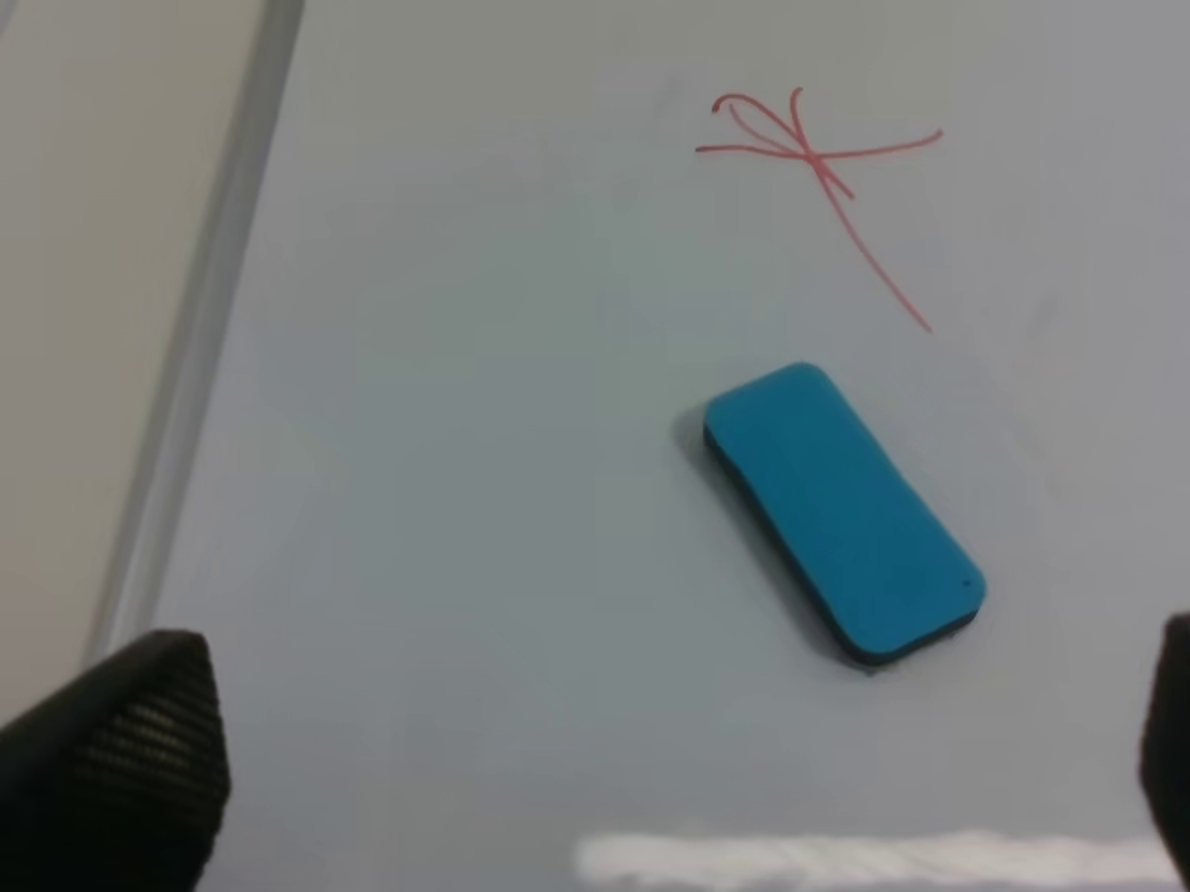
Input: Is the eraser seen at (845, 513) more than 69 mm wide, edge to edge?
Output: no
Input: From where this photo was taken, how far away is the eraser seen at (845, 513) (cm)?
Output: 36.9 cm
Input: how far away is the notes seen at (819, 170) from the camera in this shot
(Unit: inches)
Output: 17.7 in
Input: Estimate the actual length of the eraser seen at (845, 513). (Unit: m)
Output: 0.104 m
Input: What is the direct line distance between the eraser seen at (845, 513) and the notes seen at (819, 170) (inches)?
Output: 6.0 in
